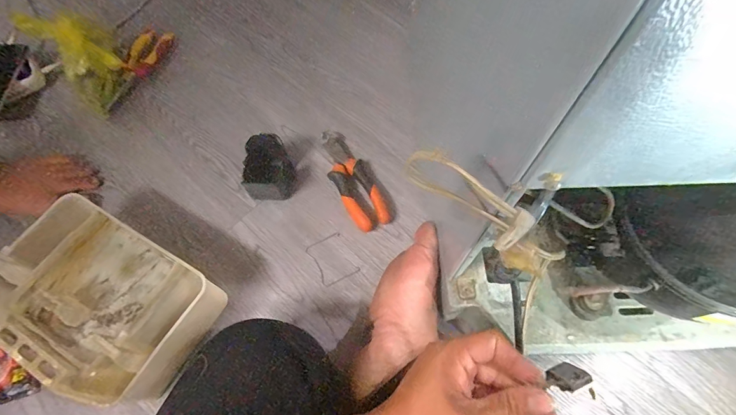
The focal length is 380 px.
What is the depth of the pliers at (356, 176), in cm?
58.1
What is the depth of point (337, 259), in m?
0.533
